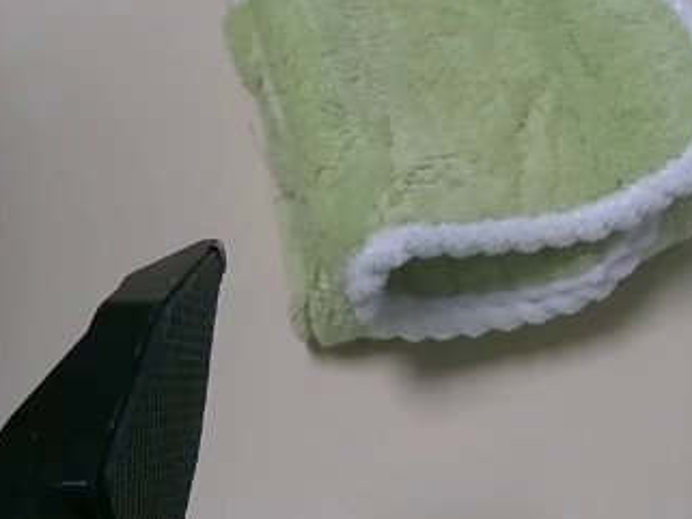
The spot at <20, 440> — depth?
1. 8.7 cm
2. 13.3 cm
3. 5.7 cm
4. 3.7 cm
1
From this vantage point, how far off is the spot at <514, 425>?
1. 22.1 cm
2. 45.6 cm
1
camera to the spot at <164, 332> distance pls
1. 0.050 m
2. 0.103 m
2
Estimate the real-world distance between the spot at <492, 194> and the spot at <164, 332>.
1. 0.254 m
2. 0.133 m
2
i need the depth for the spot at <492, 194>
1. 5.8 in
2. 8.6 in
2
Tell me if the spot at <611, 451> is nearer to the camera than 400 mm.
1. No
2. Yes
2
